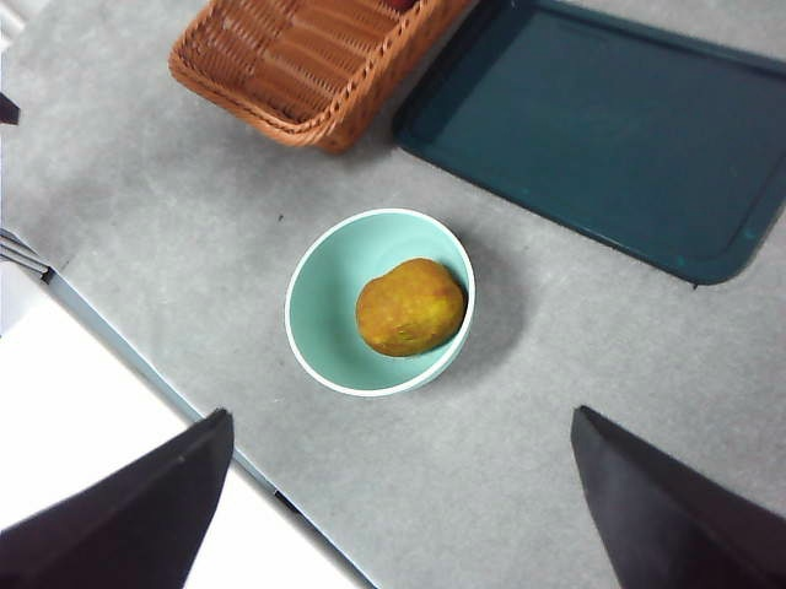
Fingertips to the dark rectangular tray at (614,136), what's the distance (cm)? Roughly is fine. Use a full sentence.
Right now, the dark rectangular tray is 32 centimetres from the gripper tips.
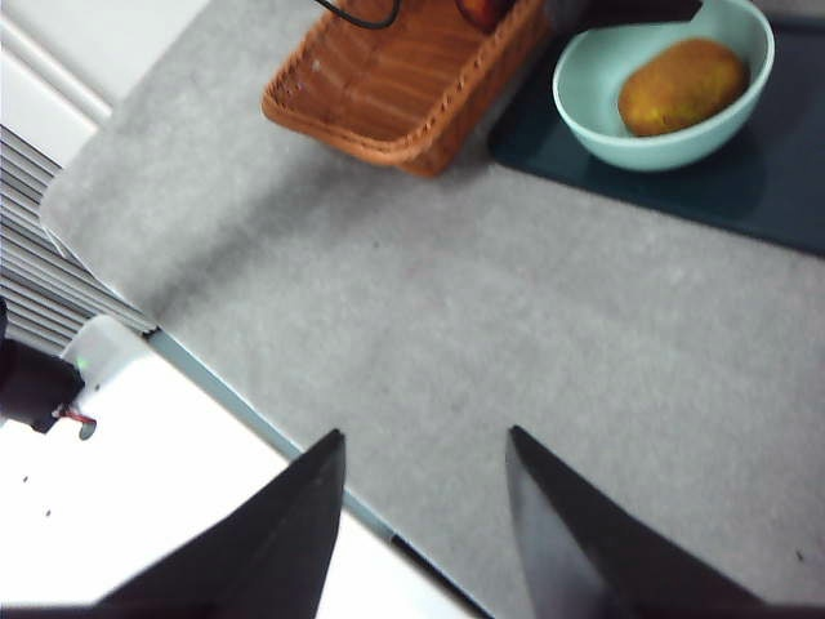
Fingertips to the yellowish fruit at (683,84), what's the distance (cm)? Roughly is fine. Use a full sentence.
Right now, the yellowish fruit at (683,84) is 31 centimetres from the gripper tips.
